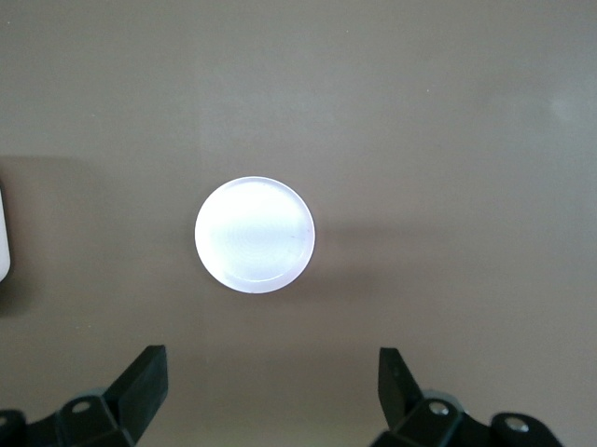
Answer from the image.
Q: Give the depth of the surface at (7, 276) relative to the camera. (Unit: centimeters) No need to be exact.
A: Estimated at 58 cm.
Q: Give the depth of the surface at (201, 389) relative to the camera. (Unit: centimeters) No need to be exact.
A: Estimated at 62 cm.
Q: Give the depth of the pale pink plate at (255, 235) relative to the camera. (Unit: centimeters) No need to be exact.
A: Estimated at 58 cm.
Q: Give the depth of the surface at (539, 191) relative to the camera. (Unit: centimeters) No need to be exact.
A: Estimated at 58 cm.
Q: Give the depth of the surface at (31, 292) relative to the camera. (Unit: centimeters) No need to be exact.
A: Estimated at 58 cm.
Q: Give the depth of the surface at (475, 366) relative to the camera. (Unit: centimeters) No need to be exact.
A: Estimated at 63 cm.
